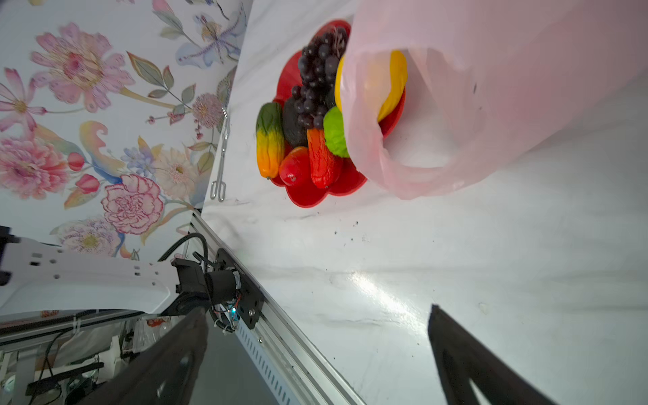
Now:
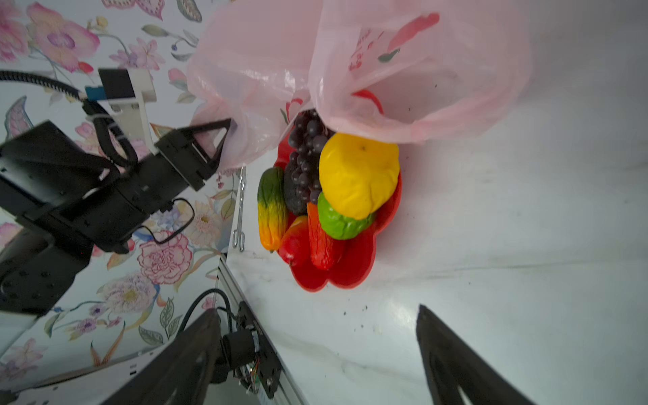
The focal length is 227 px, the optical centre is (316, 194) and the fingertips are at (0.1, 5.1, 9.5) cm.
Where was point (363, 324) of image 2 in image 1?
[353, 237]
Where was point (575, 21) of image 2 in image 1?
out of view
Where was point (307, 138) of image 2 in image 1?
[316, 64]
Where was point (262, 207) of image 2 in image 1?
[261, 134]
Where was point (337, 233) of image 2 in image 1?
[340, 148]
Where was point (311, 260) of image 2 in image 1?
[311, 178]
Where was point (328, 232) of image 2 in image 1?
[331, 149]
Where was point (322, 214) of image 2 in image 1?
[329, 129]
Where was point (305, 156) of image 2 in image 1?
[309, 87]
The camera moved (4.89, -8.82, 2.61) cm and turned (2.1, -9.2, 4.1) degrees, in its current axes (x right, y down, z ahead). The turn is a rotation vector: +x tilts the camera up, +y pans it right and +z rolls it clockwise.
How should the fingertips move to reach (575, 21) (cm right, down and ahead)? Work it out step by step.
Same point in image 1: out of view, so can't triangulate
Estimated depth ≈ 16.0 cm
Right of the camera ≈ 18.4 cm
Down from the camera ≈ -11.4 cm
Offset = (right, down, depth) − fingertips = (18.4, -11.4, 16.0) − (0.1, 5.1, 9.5) = (18.3, -16.5, 6.5) cm
Between the fingers? no
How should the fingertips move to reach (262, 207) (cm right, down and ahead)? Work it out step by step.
Same point in image 1: (261, 134)
Lens distortion: small, but non-square pixels can throw off triangulation
Estimated depth ≈ 34.1 cm
Right of the camera ≈ -8.2 cm
Down from the camera ≈ 1.8 cm
Offset = (right, down, depth) − fingertips = (-8.2, 1.8, 34.1) − (0.1, 5.1, 9.5) = (-8.3, -3.3, 24.6) cm
Between the fingers? no
